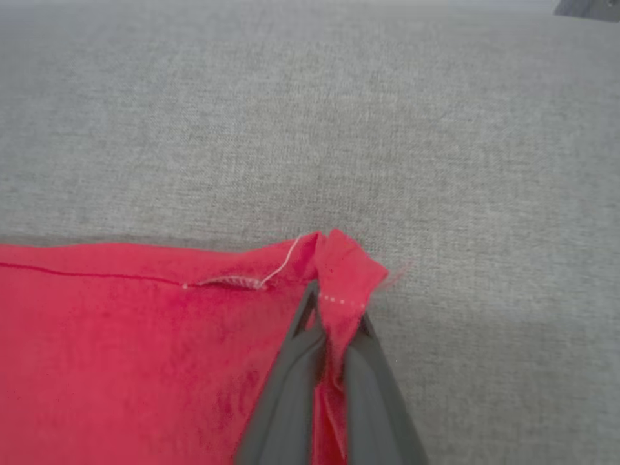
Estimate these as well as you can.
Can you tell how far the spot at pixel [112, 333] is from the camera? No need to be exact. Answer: 12cm
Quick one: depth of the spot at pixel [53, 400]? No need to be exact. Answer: 11cm
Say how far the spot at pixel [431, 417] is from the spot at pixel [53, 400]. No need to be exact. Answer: 14cm
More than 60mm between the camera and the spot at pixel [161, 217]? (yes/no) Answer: Yes
